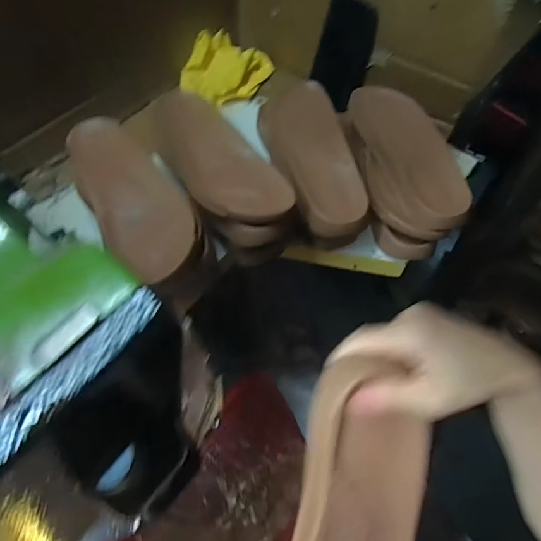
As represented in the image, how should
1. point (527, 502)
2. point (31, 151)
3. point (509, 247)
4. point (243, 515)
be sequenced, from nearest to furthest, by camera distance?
point (527, 502), point (31, 151), point (509, 247), point (243, 515)

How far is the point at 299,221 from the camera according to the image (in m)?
0.52

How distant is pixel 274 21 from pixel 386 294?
36.53 inches

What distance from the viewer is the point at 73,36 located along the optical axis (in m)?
0.56

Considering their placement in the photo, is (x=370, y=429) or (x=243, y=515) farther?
(x=243, y=515)

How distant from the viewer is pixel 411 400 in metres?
0.28

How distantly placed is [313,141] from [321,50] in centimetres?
24.1

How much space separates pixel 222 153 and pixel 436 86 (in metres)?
0.36

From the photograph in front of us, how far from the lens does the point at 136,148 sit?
496mm

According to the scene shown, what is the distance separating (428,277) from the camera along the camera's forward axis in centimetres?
130.5

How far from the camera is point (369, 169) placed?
551 mm

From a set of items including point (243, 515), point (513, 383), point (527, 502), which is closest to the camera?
point (513, 383)

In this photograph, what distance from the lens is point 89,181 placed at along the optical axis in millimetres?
462

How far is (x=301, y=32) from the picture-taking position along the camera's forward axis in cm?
69.5

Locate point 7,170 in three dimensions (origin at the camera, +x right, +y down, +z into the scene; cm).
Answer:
(-38.4, -14.7, 56.1)

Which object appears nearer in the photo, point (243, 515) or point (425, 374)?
point (425, 374)

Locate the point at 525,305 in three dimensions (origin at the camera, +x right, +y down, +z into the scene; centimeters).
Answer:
(48.0, 6.6, 72.1)

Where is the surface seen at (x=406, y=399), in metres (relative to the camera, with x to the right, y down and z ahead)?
(0.098, 0.093, 0.276)

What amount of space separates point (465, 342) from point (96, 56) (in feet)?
2.11

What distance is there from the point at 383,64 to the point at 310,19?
16.2 cm

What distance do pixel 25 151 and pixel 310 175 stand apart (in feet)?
1.40

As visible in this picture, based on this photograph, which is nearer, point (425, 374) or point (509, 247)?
point (425, 374)

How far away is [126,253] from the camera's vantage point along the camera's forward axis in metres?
0.40
